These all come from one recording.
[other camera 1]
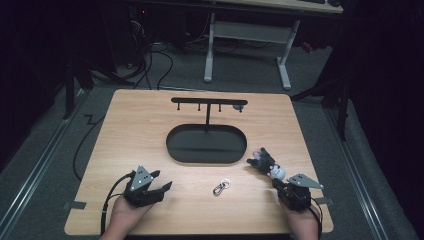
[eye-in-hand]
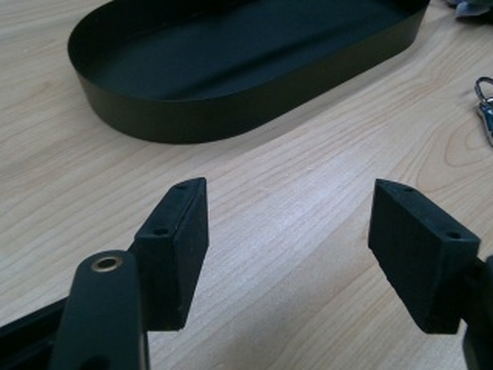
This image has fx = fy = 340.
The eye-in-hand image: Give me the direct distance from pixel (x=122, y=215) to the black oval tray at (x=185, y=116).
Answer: 6.1 cm.
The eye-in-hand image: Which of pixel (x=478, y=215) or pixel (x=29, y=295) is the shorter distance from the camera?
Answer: Pixel (x=29, y=295).
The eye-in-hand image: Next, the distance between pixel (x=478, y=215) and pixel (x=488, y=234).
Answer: 1.2 cm.
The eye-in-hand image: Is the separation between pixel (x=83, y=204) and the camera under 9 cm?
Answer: No.
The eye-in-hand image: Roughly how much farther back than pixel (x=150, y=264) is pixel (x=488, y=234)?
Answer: 8.4 cm.
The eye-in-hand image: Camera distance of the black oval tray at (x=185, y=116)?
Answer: 18.1 cm.
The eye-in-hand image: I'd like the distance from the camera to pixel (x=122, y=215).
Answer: 16.6 cm.
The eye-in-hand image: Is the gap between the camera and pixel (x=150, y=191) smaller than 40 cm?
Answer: Yes.
